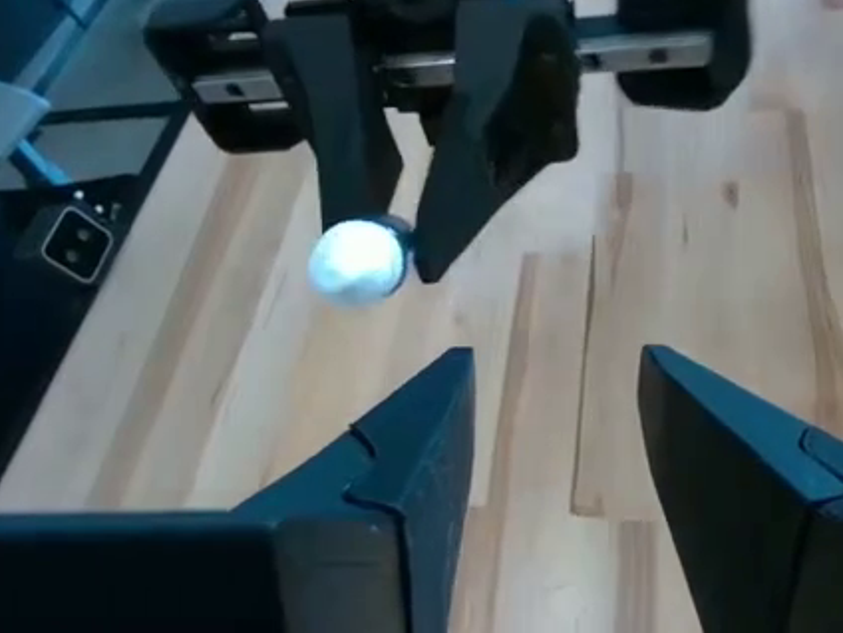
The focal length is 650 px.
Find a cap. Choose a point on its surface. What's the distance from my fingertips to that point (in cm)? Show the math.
Where the fingertips would meet: at (571, 381), depth ~ 10.9 cm
Cap: at (356, 261), depth ~ 12.3 cm
Forward = object depth - fingertip depth = 12.3 - 10.9 = 1.4 cm
Right of the fingertips ~ -3.9 cm
Down from the fingertips ~ -2.0 cm
Total distance = sqrt(forward**2 + right**2 + down**2) = sqrt(1.4**2 + (-3.9)**2 + (-2.0)**2) = 4.6 cm
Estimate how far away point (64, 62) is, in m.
2.367
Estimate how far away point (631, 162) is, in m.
0.429
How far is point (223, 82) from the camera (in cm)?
21.8
